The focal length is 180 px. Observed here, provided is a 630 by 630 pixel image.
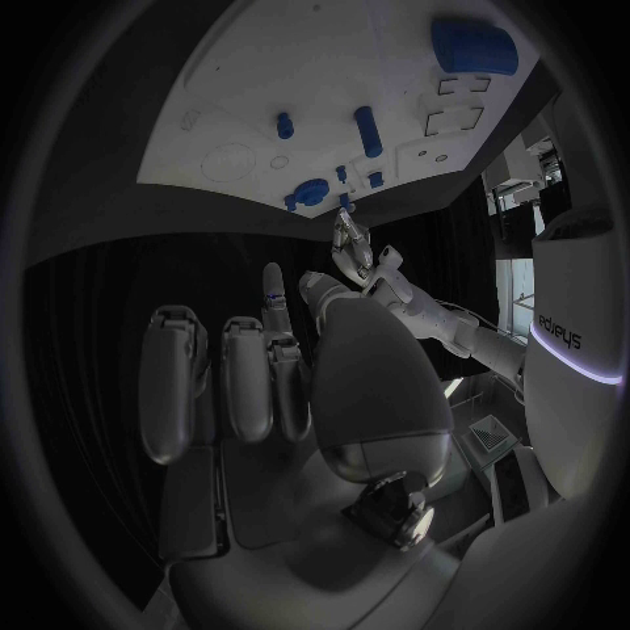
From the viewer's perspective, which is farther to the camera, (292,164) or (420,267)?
(420,267)

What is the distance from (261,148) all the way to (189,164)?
0.08 metres

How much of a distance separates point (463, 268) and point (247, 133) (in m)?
1.64

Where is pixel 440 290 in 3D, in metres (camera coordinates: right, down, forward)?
(1.079, -0.154, 1.236)

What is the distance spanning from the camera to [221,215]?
27.3cm

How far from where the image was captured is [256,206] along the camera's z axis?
0.963 feet

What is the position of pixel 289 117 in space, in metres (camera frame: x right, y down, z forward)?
(-0.018, -0.131, 0.111)

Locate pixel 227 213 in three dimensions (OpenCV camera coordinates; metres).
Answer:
(-0.149, -0.144, 0.275)

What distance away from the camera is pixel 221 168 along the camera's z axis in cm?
15.9

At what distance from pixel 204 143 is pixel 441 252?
1631 millimetres

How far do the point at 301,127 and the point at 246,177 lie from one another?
0.341 ft

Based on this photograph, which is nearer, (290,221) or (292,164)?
(292,164)

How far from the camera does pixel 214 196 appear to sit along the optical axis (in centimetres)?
20.8

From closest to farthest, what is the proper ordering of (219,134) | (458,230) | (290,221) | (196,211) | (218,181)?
(219,134) → (218,181) → (196,211) → (290,221) → (458,230)

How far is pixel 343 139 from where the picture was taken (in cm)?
15.1

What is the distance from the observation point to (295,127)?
4.87 inches

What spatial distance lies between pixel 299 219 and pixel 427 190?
14.20 inches

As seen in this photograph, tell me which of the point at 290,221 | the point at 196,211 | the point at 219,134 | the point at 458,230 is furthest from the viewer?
the point at 458,230

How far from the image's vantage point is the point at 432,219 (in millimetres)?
1204

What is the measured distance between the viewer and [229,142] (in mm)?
128

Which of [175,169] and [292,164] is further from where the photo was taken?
[292,164]

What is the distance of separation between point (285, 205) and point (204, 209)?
0.15 metres

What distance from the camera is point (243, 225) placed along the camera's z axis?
354 millimetres
